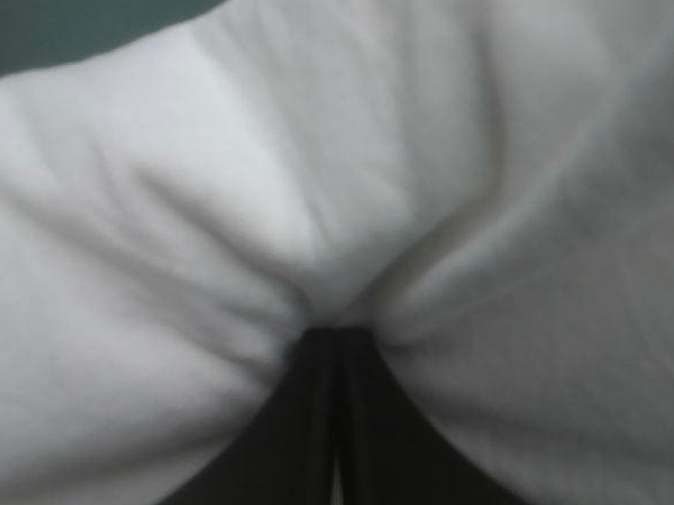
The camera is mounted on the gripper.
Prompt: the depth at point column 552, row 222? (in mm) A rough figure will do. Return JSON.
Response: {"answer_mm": 116}

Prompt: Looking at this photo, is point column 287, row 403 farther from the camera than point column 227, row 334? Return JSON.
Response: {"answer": false}

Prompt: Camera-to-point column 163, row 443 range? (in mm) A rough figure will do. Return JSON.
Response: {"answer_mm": 114}

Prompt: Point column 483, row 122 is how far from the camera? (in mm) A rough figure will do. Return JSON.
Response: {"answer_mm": 113}

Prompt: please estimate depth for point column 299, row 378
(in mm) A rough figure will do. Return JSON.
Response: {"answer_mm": 95}

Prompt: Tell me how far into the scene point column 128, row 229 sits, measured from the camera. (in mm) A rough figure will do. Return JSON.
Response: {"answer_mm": 109}

